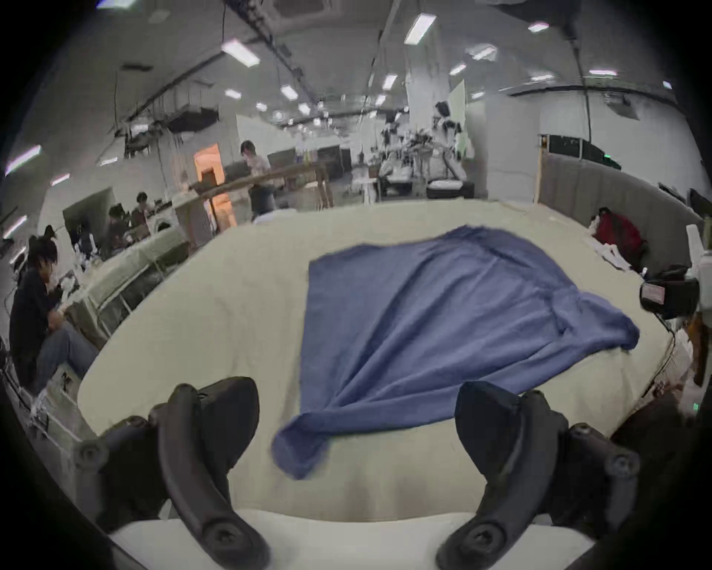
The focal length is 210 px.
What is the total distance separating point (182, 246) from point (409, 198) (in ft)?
10.58

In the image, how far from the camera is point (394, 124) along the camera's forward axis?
9.480 feet

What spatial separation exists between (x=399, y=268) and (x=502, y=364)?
276 millimetres

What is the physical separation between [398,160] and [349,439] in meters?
3.99

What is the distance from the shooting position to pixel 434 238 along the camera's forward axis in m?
0.56

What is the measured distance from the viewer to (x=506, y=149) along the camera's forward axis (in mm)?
2153

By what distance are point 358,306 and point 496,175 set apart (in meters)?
3.38

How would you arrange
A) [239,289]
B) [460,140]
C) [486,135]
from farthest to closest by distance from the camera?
1. [460,140]
2. [486,135]
3. [239,289]

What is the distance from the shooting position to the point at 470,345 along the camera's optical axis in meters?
0.26

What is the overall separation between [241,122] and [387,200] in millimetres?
5698

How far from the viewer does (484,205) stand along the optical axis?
897 millimetres

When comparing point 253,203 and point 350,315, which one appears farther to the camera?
point 253,203

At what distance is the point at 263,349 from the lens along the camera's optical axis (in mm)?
303

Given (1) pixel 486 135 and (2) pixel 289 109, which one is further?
(2) pixel 289 109

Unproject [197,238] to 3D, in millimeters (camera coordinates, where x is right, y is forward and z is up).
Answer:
(-1835, 1953, 540)

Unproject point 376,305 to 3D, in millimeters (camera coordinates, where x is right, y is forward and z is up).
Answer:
(34, 347, -33)

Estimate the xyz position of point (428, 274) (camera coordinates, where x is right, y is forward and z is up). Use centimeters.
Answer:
(14.5, 41.1, 2.3)

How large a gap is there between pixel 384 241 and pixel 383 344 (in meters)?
0.39

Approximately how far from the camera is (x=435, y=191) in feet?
8.69

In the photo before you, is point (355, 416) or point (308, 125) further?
point (308, 125)

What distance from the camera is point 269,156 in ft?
5.84

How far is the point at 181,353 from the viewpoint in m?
0.30

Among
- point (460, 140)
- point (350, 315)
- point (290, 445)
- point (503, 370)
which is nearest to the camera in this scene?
point (290, 445)
